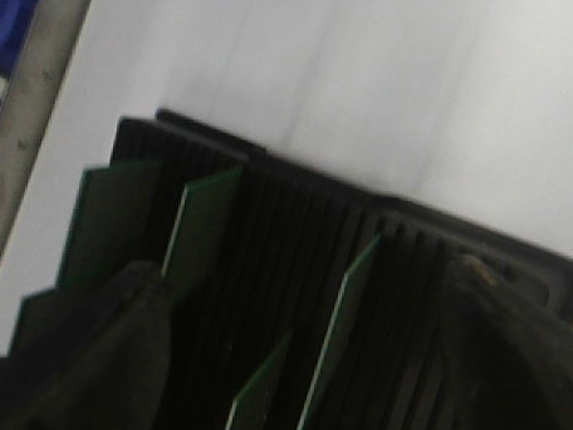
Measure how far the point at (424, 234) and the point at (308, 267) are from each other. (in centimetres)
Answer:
6 cm
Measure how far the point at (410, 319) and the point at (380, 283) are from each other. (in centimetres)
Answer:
2 cm
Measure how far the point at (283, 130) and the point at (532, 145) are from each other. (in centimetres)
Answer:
13 cm
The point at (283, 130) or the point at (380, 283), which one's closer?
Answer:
the point at (380, 283)
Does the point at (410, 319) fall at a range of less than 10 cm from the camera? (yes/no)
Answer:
no
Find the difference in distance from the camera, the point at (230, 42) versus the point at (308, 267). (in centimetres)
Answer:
8 cm
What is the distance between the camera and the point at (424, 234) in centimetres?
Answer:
26 cm
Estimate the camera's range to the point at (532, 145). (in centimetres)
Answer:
26 cm
